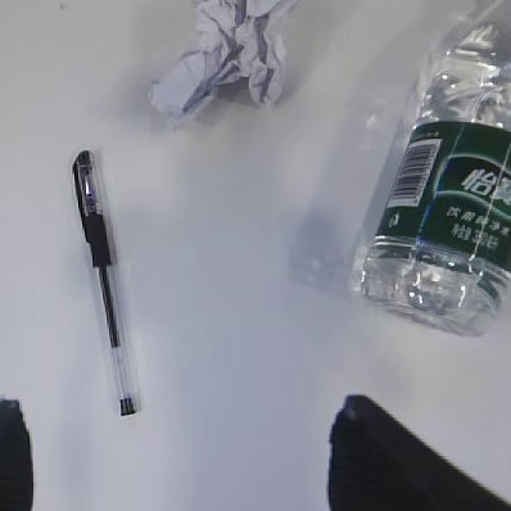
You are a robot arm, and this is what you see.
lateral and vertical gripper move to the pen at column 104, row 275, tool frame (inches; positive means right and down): [-1.4, 2.7]
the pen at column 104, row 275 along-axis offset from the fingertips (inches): 8.9
